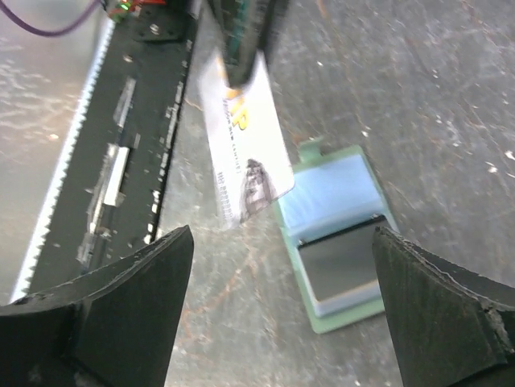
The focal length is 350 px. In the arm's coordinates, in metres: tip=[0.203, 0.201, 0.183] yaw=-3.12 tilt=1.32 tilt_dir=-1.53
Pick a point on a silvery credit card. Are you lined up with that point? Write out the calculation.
Silvery credit card: pixel (250, 159)
Where the gripper would land if it went straight down: (300, 296)
Offset right in the image ≈ -0.010 m
Offset up in the image ≈ 0.025 m
Image right, in the arm's axes = (cos(yaw), sin(yaw)) = (cos(-3.12), sin(-3.12)) = (-1.000, -0.022)
Image up, in the arm's axes = (-sin(yaw), cos(yaw)) = (0.022, -1.000)
Move = offset right × image right + offset up × image up = -0.010 × (-1.000, -0.022) + 0.025 × (0.022, -1.000) = (0.011, -0.025) m
New position = tip + move = (0.203, 0.201) + (0.011, -0.025) = (0.214, 0.176) m
Distance to move = √(0.011² + (-0.025)²) = 0.027 m
Lined up (within 0.02 m)? 0.027 ≥ 0.02, so no
